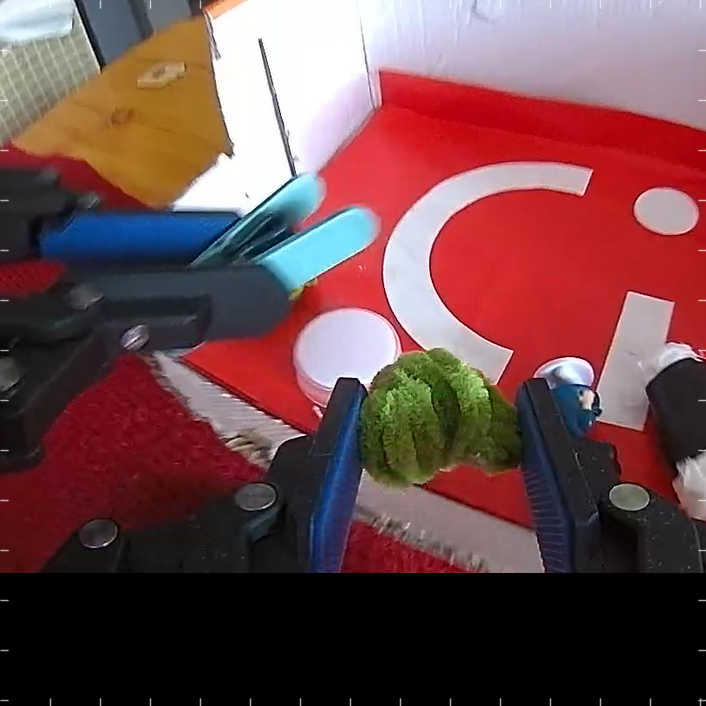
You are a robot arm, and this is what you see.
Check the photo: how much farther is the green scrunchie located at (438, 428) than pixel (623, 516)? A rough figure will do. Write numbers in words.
Four centimetres

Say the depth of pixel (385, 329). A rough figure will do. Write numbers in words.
Nineteen centimetres

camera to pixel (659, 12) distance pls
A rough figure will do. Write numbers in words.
Nineteen centimetres

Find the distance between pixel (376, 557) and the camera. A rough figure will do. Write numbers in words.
Sixteen centimetres

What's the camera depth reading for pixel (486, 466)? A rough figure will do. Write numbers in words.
Eleven centimetres

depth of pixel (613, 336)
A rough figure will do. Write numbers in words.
Nineteen centimetres

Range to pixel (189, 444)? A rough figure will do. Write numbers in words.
Twenty centimetres

